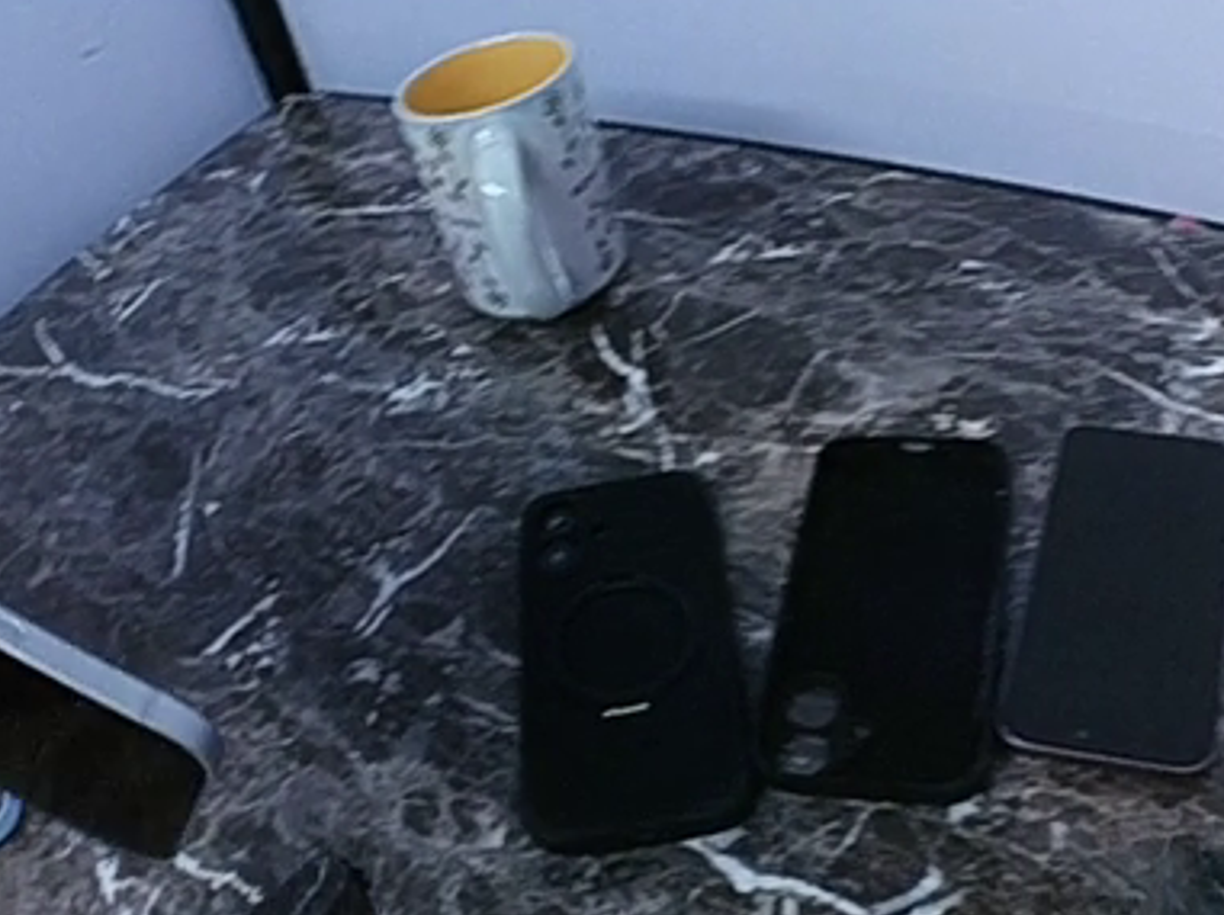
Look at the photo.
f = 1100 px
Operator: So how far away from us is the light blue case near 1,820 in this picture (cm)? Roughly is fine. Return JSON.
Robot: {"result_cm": 33}
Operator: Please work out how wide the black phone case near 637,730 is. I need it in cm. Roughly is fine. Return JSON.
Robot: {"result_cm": 8}
